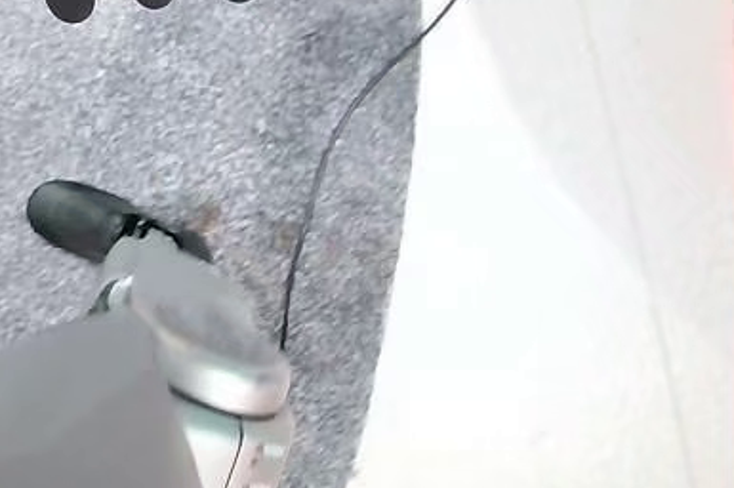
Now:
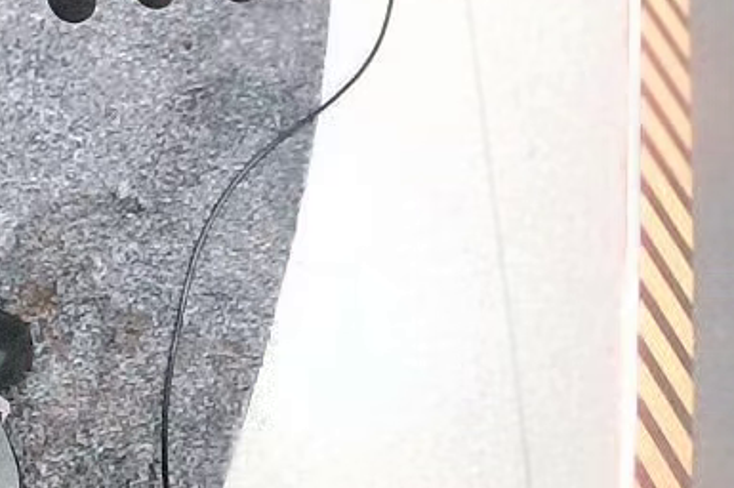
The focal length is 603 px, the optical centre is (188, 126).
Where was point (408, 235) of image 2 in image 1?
[521, 134]
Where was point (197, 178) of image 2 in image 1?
[321, 109]
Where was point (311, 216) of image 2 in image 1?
[426, 129]
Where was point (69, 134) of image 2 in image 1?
[211, 87]
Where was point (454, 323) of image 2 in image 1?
[574, 205]
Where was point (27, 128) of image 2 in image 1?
[177, 87]
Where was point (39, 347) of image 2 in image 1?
[215, 255]
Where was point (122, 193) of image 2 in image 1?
[261, 129]
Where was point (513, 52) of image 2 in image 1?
out of view
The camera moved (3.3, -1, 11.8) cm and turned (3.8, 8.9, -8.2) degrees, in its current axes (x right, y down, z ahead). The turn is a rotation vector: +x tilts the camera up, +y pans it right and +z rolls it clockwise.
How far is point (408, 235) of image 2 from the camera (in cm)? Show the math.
Same point in image 1: (521, 134)
Lens distortion: small
Corrected for the turn = (521, 134) rotated by (-3.8, -8.9, 8.2) degrees = (402, 210)
Parallax in y = 210 - 235 = -25 px
Pixels from centre = 210 - 126 = 84 px
Depth = (focal length * move down - pixels from centre * move ahead) / parallax = (603 * (-1) - 84 * 11.8) / (-25) = (-603 - 991.2) / (-25) = -1594.2 / (-25) = 63.8 cm
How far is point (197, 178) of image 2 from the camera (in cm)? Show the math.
Same point in image 1: (321, 109)
Lens distortion: small
Corrected for the turn = (321, 109) rotated by (-3.8, -8.9, 8.2) degrees = (224, 161)
Parallax in x = 224 - 197 = 27 px
Pixels from centre = 224 - 188 = 36 px
Depth = (focal length * move right - pixels from centre * move ahead) / parallax = (603 * 3.3 - 36 * 11.8) / 27 = (1989.9 - 424.8) / 27 = 1565.1 / 27 = 58.0 cm
